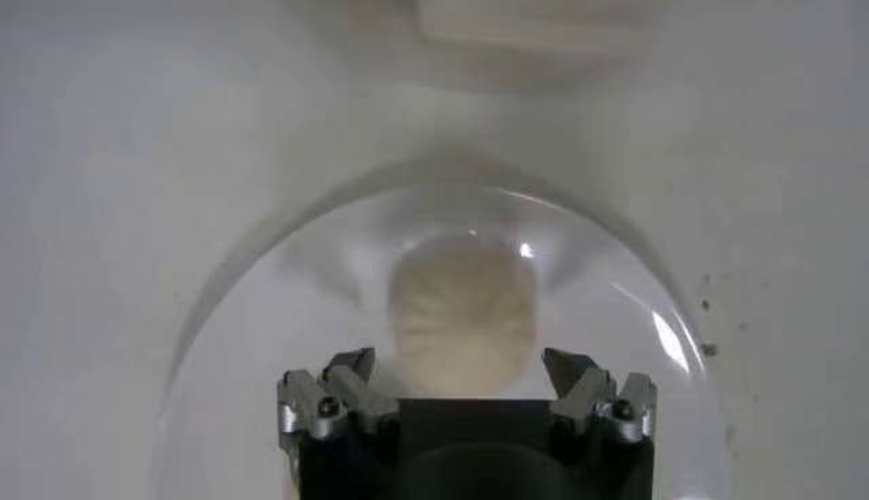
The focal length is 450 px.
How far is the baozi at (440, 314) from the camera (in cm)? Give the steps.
Real size: about 8.6 cm
Opposite edges: (389, 314), (535, 314)
Size in the image = 535 - 389 = 146 px
Distance from the camera = focal length * real size / size in the image = 450 * 8.6 / 146 = 26.5 cm
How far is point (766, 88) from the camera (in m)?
0.302
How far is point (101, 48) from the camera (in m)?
0.249
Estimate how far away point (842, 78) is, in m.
0.310
